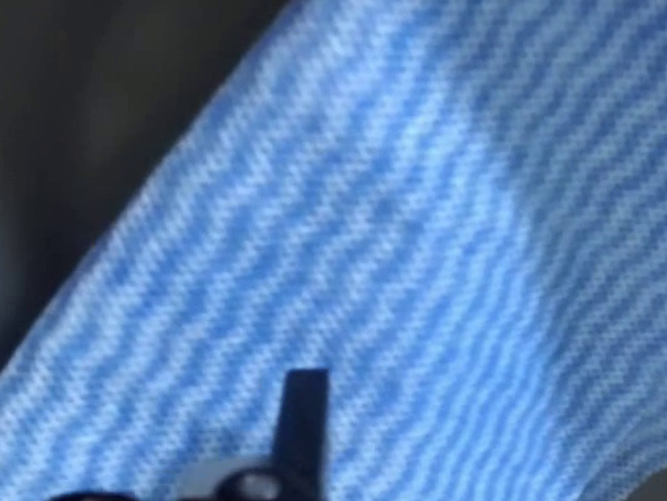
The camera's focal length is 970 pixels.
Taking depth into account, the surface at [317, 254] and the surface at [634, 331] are 3 inches apart.
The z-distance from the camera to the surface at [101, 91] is 7 inches.
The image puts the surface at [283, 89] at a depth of 7 inches.
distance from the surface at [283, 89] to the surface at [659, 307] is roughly 4 inches
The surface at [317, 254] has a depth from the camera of 8 inches.
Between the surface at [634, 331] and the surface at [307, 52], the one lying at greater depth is the surface at [634, 331].
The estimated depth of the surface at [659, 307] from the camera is 8 inches.
